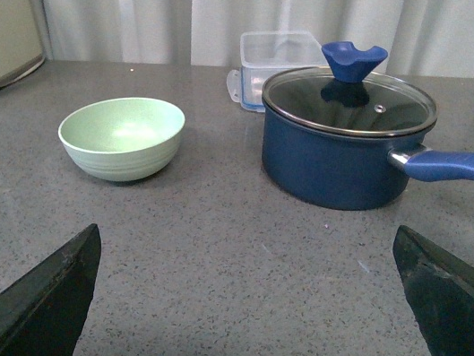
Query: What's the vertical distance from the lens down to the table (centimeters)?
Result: 22.8 centimeters
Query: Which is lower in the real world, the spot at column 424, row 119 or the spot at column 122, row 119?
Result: The spot at column 122, row 119
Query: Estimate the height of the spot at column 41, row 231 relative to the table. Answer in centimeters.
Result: 0.0 centimeters
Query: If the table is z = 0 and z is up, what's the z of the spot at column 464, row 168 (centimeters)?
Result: 8.7 centimeters
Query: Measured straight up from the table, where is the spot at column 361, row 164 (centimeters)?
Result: 5.9 centimeters
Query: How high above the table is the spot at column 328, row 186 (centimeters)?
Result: 2.8 centimeters
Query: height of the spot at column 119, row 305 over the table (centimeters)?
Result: 0.0 centimeters
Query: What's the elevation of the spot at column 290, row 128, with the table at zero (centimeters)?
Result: 7.8 centimeters
